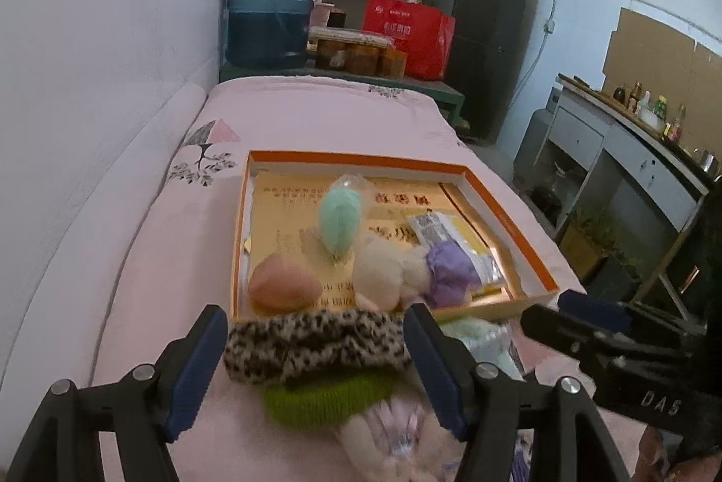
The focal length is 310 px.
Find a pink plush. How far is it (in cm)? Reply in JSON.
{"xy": [282, 285], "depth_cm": 21.1}
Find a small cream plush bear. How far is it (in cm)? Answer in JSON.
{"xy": [397, 476], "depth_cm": 12.1}
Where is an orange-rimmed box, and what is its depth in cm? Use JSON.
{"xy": [362, 157], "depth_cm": 37.4}
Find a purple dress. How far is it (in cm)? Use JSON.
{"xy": [452, 273], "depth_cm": 22.3}
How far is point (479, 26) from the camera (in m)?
1.502
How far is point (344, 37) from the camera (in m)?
0.831
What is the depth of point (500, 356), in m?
0.187
